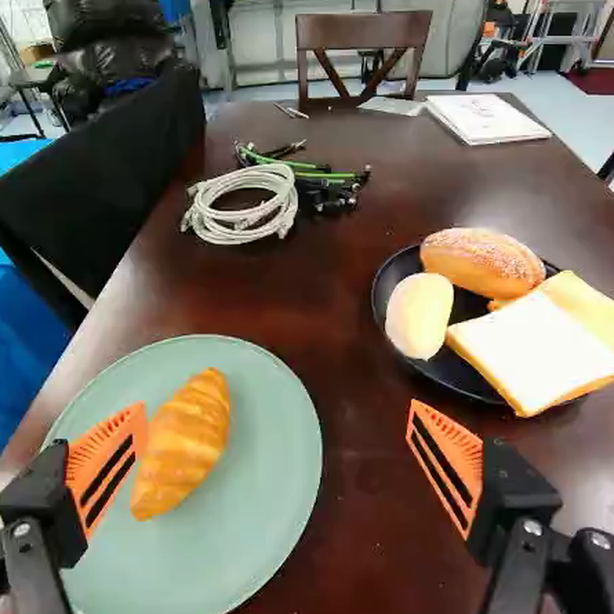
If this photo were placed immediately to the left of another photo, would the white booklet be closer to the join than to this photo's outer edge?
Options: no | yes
yes

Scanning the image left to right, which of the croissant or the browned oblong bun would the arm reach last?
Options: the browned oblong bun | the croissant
the browned oblong bun

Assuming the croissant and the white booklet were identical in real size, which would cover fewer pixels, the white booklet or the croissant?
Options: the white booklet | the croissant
the white booklet

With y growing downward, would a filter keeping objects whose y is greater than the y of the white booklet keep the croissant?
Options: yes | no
yes

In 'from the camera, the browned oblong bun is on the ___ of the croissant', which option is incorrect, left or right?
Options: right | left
left

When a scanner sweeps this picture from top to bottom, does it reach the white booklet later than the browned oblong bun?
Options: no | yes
no

